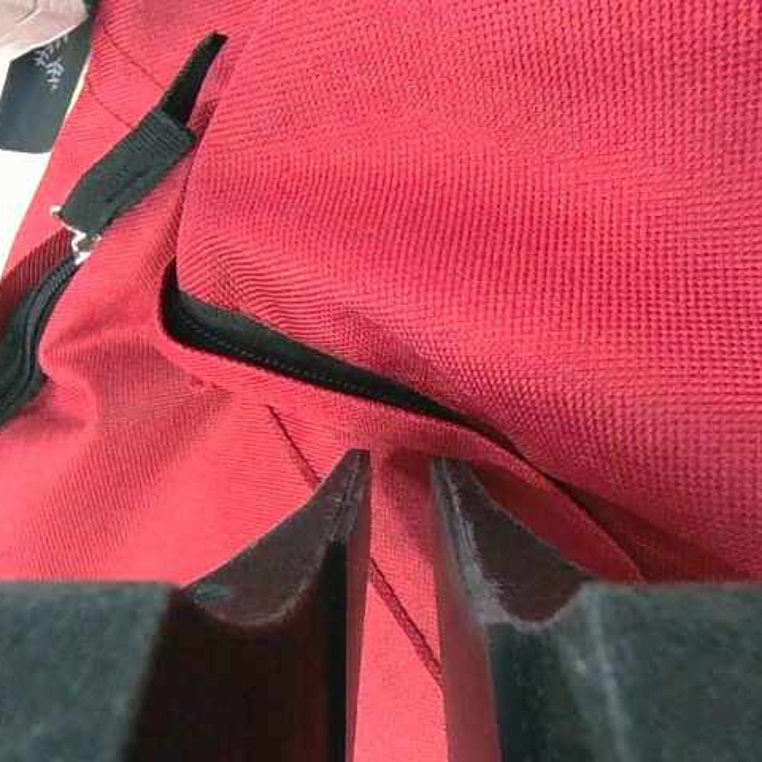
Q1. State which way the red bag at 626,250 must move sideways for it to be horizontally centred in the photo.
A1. left

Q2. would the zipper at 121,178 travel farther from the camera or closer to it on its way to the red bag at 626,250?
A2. closer

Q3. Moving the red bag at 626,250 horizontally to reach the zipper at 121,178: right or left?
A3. left

